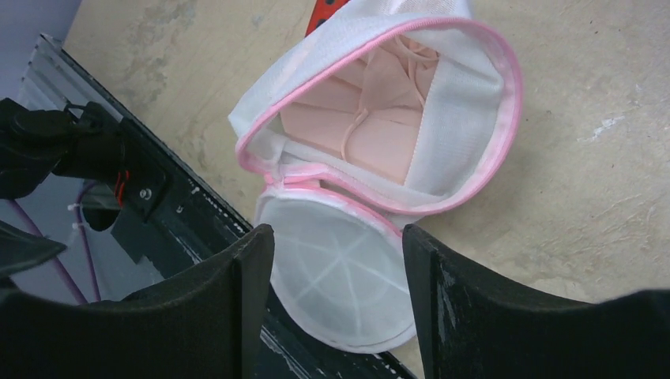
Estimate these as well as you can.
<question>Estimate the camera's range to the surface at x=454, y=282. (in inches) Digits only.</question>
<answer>3.3</answer>
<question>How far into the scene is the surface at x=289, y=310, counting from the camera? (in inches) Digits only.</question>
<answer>12.2</answer>
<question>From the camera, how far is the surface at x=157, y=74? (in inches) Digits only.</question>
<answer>16.9</answer>
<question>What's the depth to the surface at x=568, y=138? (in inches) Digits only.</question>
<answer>9.5</answer>
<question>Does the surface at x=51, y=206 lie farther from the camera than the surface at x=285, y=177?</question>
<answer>Yes</answer>
